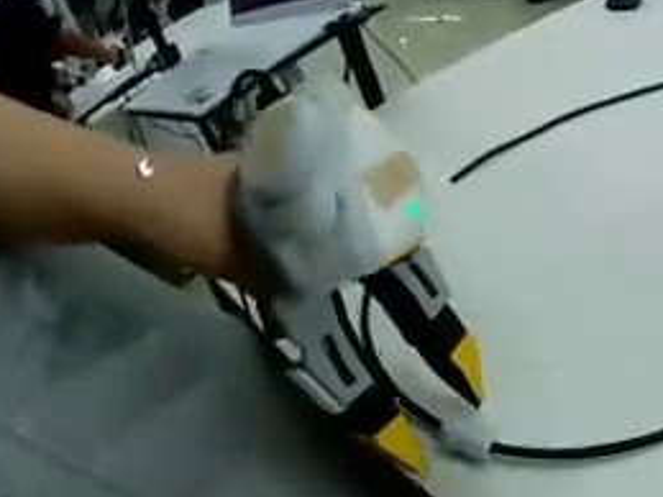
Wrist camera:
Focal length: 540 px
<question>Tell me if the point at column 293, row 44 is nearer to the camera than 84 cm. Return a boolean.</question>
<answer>True</answer>
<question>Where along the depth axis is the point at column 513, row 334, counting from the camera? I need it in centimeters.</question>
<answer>It's about 34.6 cm away.</answer>
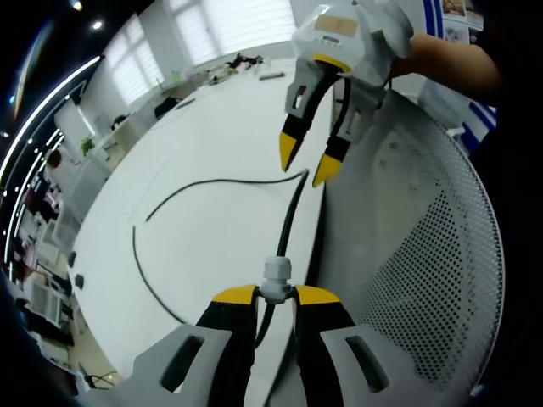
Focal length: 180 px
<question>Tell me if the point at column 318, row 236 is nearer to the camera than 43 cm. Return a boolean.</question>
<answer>True</answer>
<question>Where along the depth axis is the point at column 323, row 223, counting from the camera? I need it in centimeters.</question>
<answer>It's about 32.1 cm away.</answer>
